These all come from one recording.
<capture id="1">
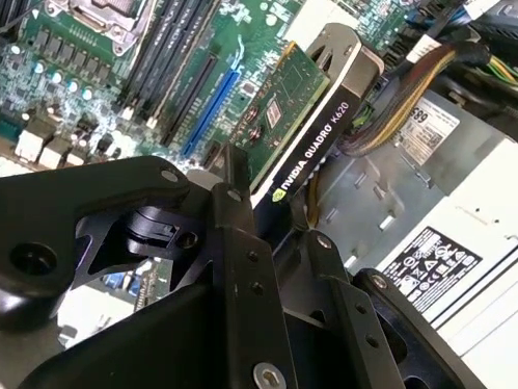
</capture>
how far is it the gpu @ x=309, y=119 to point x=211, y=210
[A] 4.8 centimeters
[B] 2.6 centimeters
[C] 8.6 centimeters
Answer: [A] 4.8 centimeters
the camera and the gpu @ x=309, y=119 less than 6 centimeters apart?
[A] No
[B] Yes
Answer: [A] No
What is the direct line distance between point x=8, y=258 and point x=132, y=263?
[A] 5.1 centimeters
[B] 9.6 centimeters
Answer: [A] 5.1 centimeters
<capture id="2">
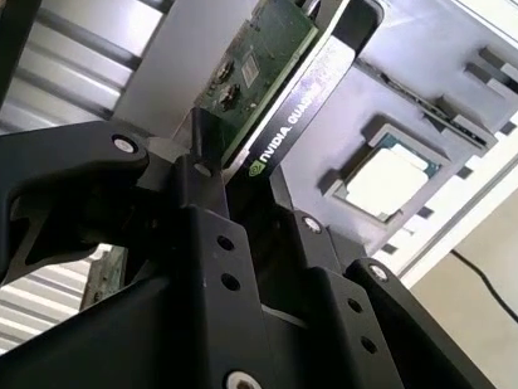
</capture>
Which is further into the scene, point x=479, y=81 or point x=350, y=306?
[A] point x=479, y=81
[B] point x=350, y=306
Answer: [A] point x=479, y=81
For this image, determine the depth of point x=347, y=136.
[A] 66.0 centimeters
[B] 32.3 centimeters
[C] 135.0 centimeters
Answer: [B] 32.3 centimeters
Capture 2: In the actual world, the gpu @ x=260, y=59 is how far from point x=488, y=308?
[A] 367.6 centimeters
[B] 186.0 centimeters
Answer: [B] 186.0 centimeters
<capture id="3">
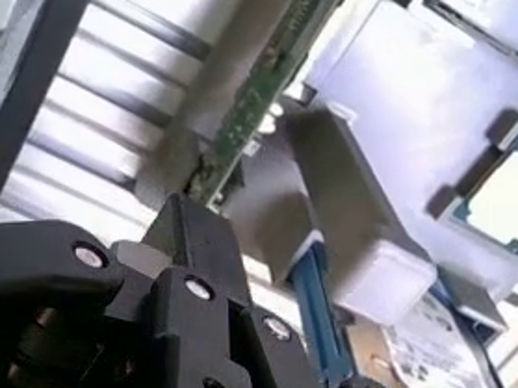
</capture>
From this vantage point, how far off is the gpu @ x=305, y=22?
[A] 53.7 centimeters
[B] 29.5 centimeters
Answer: [B] 29.5 centimeters
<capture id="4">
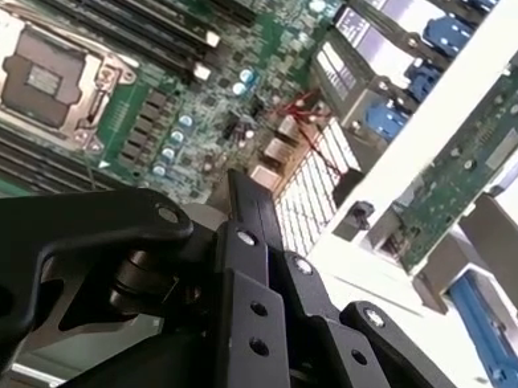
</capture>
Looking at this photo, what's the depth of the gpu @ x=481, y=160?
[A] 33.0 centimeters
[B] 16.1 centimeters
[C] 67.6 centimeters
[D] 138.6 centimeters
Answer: [A] 33.0 centimeters
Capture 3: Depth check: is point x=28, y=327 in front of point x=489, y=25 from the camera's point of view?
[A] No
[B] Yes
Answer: [B] Yes
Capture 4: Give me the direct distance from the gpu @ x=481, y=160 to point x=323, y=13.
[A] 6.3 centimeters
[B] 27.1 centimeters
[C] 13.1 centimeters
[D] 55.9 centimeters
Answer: [C] 13.1 centimeters
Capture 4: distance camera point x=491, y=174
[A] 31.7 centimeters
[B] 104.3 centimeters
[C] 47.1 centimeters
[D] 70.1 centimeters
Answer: [A] 31.7 centimeters
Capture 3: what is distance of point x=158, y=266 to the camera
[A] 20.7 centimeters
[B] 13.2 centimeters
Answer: [B] 13.2 centimeters
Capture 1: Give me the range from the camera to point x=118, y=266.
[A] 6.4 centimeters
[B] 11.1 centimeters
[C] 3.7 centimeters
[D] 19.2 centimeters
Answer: [B] 11.1 centimeters
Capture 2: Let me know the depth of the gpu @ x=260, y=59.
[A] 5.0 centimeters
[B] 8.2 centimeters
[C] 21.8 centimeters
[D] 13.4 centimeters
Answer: [D] 13.4 centimeters
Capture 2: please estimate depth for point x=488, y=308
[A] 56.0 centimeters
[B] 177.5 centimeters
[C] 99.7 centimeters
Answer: [B] 177.5 centimeters
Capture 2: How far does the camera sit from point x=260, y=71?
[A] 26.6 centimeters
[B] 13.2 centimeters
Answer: [B] 13.2 centimeters
